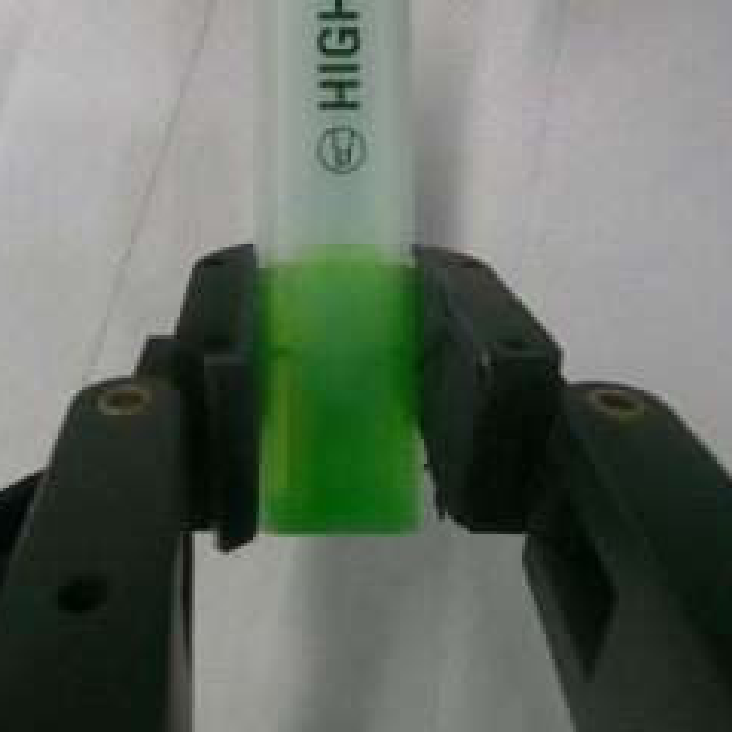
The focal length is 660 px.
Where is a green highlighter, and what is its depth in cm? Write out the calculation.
Position in the image: (337, 276)
Edge pixels: (260, 267), (410, 265)
Size in pixels = √((410 − 260)² + (267 − 265)²) = 150 px
True size ≈ 2.1 cm
Depth = focal length × true size ÷ size in pixels = 660 × 2.1 ÷ 150 = 9.2 cm
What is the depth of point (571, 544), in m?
0.078
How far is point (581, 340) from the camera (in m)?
0.147
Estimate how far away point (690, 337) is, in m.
0.144
